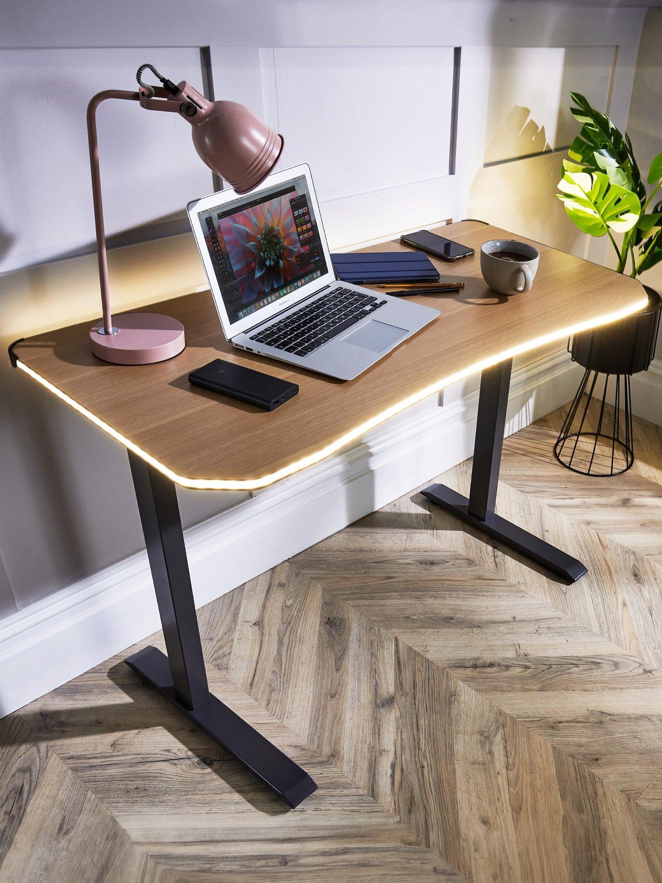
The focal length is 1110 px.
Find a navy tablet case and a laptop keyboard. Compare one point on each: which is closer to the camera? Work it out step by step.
Navy tablet case: at (384, 267), depth: about 193.5 cm
Laptop keyboard: at (319, 322), depth: about 175.4 cm
Comparison: 175.4 < 193.5
Closer to the camera: laptop keyboard
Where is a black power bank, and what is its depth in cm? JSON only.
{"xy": [243, 384], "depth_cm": 158.6}
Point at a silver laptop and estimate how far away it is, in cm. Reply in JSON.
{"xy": [293, 282], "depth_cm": 181.4}
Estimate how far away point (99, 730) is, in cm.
193.6
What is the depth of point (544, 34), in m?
2.28
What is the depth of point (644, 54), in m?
2.54
